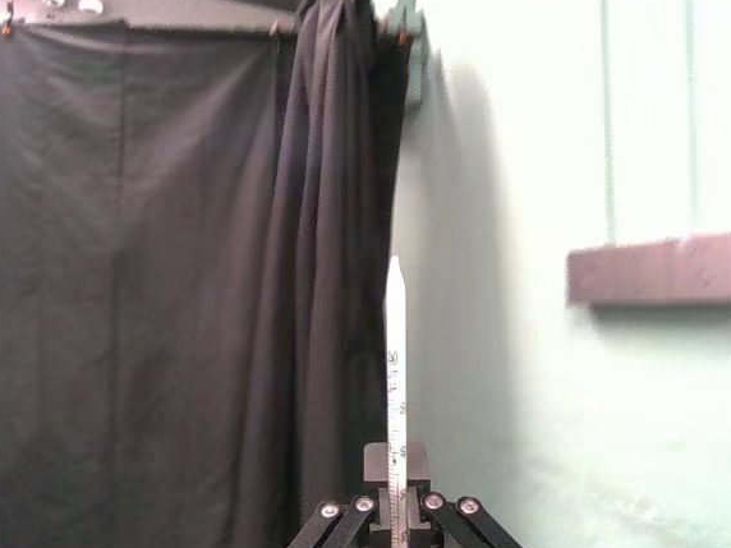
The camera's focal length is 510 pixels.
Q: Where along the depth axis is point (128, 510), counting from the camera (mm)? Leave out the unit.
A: 1151
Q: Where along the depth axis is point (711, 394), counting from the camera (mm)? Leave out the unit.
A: 617
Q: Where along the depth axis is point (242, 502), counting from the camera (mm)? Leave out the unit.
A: 1046
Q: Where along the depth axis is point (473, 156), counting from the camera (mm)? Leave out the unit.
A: 1113
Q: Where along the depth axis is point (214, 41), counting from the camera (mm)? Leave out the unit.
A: 1274
